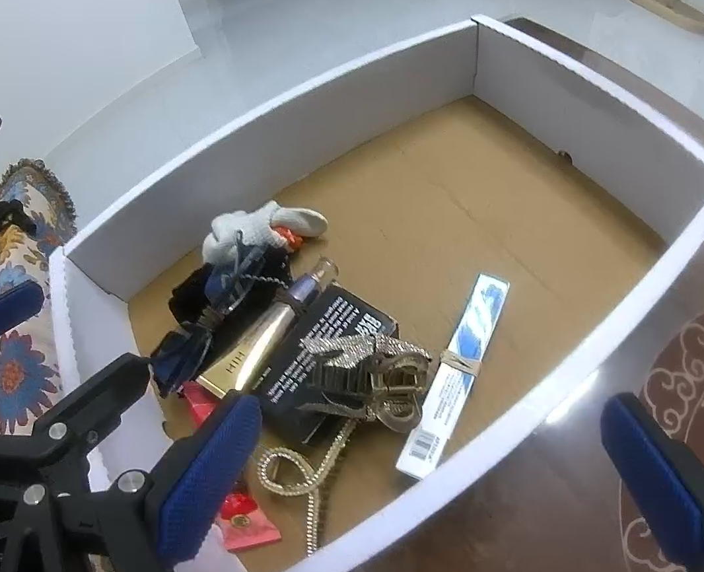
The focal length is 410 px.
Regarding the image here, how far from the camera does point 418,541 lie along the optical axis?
0.246 metres

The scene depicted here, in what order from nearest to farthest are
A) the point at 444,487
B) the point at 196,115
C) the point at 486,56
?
the point at 444,487 → the point at 486,56 → the point at 196,115

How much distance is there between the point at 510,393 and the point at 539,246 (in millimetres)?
142

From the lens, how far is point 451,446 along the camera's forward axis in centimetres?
27.9

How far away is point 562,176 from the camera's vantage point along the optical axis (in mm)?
378

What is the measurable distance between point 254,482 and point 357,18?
236.7 cm

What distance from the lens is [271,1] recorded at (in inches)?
91.49

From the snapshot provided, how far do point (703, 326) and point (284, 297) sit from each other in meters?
0.369

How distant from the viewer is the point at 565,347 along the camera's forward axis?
29.6 cm

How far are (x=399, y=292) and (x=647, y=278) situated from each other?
0.205 meters

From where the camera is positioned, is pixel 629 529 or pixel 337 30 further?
pixel 337 30

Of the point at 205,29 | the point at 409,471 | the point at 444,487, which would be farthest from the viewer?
the point at 205,29

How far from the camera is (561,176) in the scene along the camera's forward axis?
1.241ft

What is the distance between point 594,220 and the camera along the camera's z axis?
1.133ft

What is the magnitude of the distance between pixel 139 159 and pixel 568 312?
1.958 m

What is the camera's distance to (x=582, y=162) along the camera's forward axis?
1.209 feet

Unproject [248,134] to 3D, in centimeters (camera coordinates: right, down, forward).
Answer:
(-10.1, -13.9, 35.6)

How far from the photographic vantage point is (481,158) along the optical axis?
0.407 meters

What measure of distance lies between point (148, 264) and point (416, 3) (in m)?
2.352

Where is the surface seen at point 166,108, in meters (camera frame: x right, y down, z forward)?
(-1.034, -0.922, 1.878)

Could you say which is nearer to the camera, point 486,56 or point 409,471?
point 409,471

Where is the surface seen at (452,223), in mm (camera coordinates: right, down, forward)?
(95, -59, 374)

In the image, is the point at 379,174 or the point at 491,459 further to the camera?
the point at 379,174
